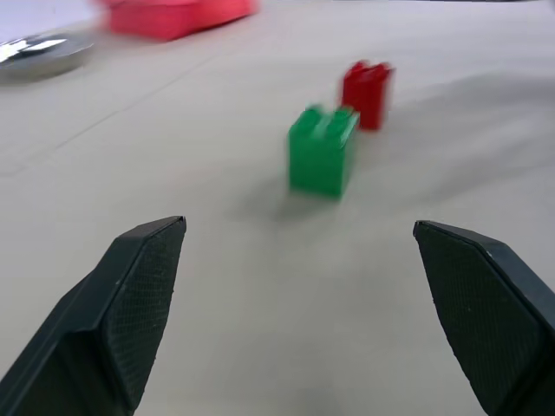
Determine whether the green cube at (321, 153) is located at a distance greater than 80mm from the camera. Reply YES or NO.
YES.
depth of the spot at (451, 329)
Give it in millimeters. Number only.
81
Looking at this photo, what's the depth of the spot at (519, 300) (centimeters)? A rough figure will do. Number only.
6
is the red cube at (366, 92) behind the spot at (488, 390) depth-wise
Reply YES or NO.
YES.
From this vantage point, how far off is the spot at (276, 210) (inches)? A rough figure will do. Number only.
8
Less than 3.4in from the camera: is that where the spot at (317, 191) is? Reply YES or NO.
NO.
